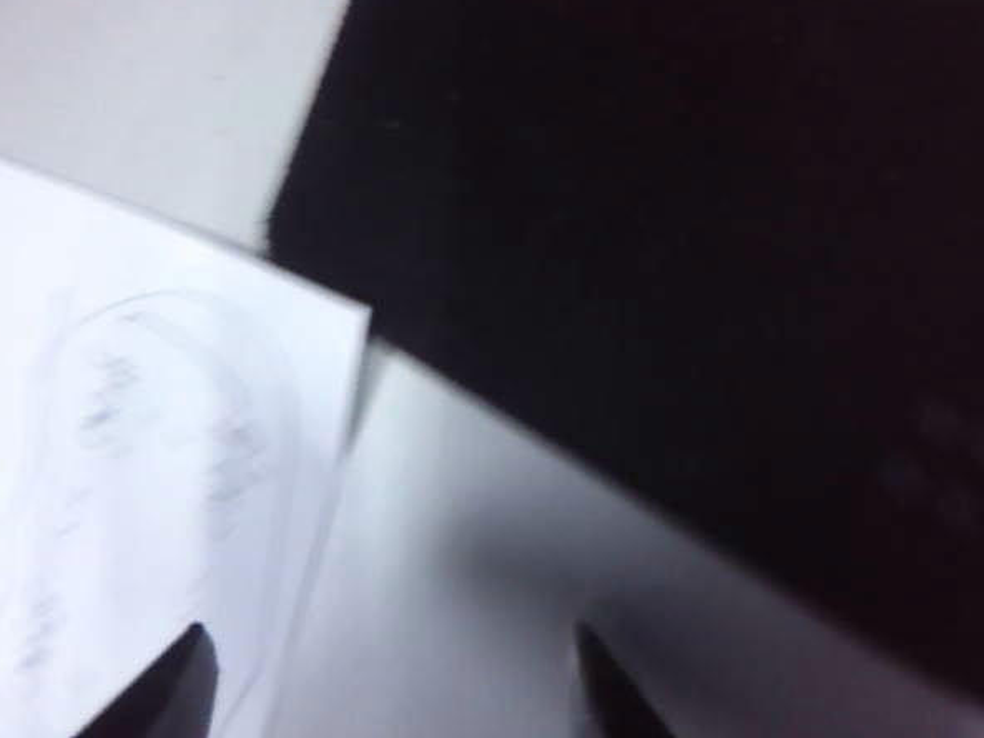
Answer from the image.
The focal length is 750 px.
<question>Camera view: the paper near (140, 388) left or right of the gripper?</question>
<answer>left</answer>
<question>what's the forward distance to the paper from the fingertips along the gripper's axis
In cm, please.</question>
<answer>6.0</answer>
